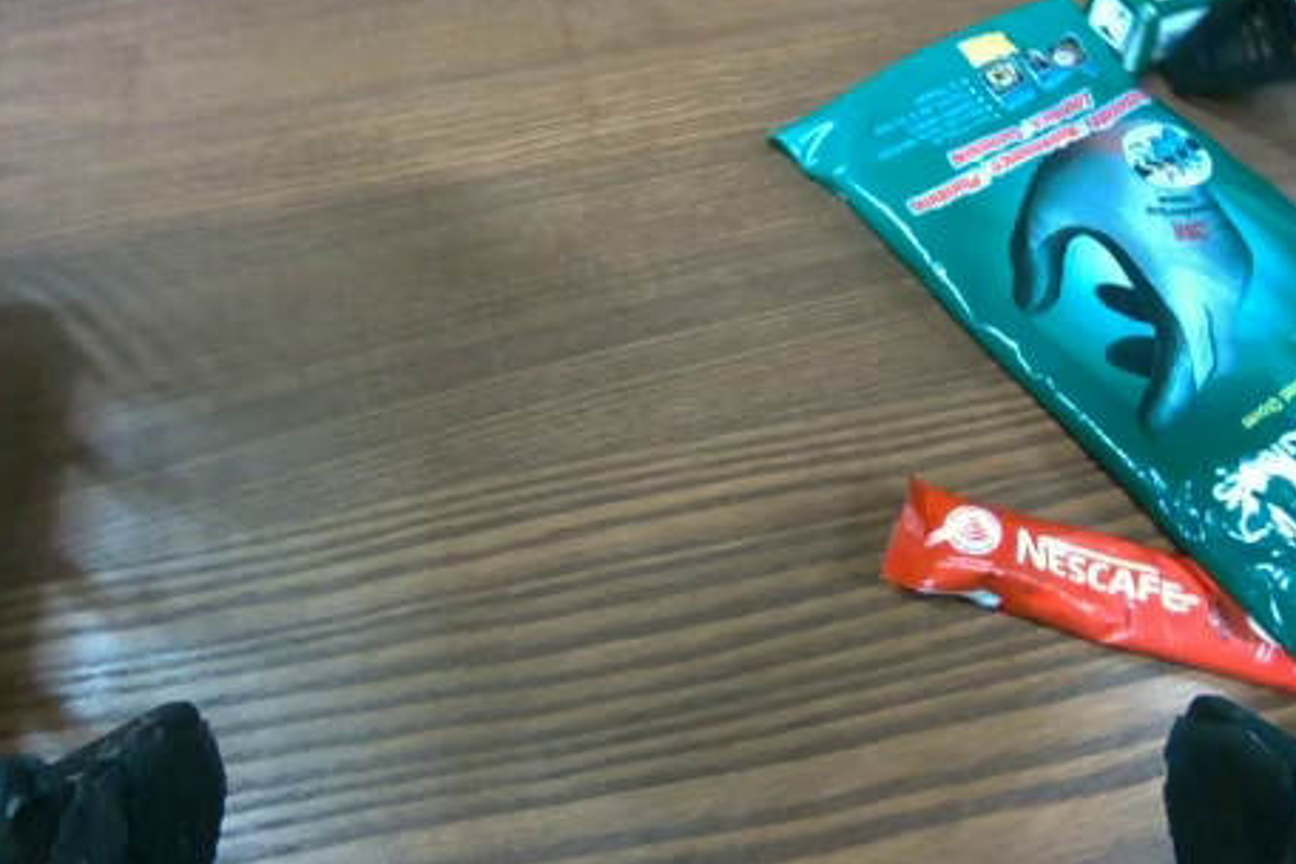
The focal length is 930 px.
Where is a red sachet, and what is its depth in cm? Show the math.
Pixel: (1067, 578)
Edges: (893, 528), (1270, 639)
Apparent size = √((1270 − 893)² + (639 − 528)²) = 393 px
Physical size ≈ 10.3 cm
Distance from the camera = focal length × physical size ÷ apparent size = 930 × 10.3 ÷ 393 = 24.4 cm
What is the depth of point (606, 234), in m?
0.310
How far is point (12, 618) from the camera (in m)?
0.242
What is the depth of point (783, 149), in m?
0.331
